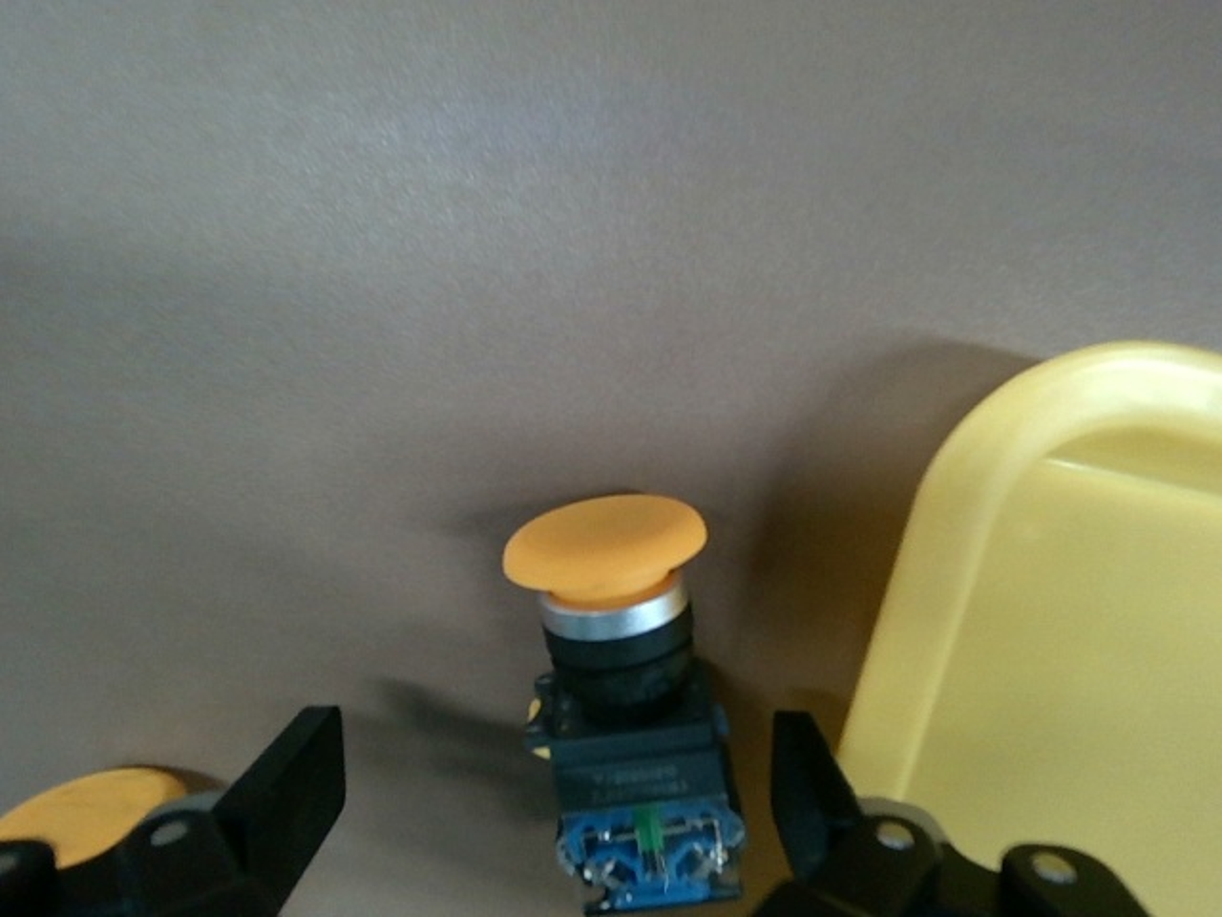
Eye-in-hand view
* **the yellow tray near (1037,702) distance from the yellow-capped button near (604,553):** 4.2 in
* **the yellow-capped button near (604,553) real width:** 1.5 in
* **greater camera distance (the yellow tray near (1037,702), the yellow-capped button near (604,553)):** the yellow tray
